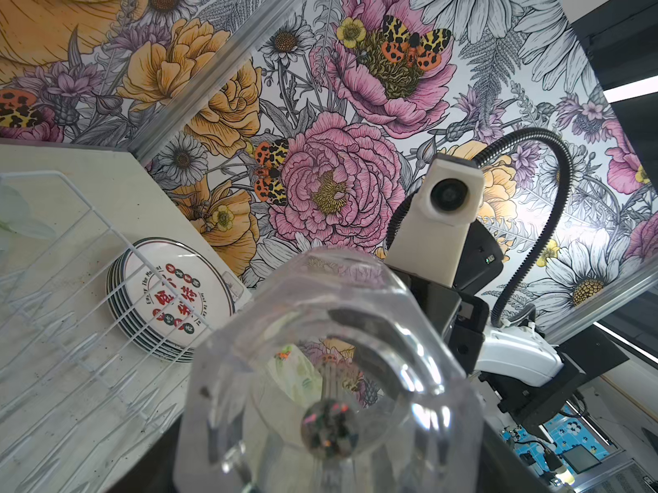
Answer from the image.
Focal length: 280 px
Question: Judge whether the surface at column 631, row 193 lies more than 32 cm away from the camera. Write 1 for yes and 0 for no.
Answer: 1

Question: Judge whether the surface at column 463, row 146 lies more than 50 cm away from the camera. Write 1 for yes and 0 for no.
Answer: 1

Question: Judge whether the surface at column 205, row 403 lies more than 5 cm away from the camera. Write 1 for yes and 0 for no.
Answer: 1

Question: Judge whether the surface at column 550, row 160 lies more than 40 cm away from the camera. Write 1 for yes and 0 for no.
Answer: 1

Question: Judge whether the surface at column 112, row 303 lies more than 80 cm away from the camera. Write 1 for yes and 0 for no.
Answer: 0

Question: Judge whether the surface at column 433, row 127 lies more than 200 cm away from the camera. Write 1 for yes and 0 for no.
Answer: 0

